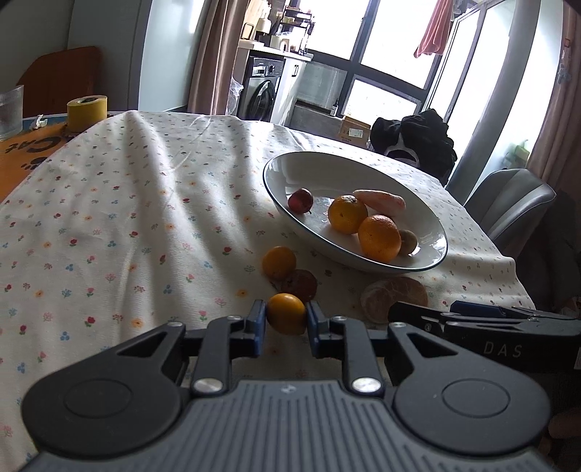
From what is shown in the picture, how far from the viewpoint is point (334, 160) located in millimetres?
334

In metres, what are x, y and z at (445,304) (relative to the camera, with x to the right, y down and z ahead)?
(0.158, 0.062, 0.230)

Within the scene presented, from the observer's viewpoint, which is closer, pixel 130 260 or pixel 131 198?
pixel 130 260

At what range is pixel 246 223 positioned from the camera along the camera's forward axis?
0.244 m

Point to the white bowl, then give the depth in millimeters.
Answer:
(291, 167), 298 millimeters

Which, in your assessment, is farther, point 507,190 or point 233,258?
point 507,190

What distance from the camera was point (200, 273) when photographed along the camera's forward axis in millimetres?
184

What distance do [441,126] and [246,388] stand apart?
4.507ft

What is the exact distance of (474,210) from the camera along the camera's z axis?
1.070 m

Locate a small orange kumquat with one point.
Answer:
(287, 318)

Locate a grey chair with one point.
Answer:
[512, 203]

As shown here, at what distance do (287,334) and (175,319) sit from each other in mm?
72

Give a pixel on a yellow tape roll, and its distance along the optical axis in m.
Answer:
(87, 112), 0.320 m

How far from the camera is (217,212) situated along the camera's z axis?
0.240 m

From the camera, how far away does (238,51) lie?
49.67 inches

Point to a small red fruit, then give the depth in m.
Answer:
(300, 200), 0.259 m

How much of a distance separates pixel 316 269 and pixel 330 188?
13.7 cm

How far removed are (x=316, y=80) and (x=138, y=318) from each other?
2.945 m

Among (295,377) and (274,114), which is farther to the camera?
(274,114)

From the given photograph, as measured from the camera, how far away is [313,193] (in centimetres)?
30.5

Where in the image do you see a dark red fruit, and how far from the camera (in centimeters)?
(300, 285), 17.9 centimeters

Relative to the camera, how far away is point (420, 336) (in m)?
0.081

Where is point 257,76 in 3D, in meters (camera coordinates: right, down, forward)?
(-0.186, -1.056, 1.487)
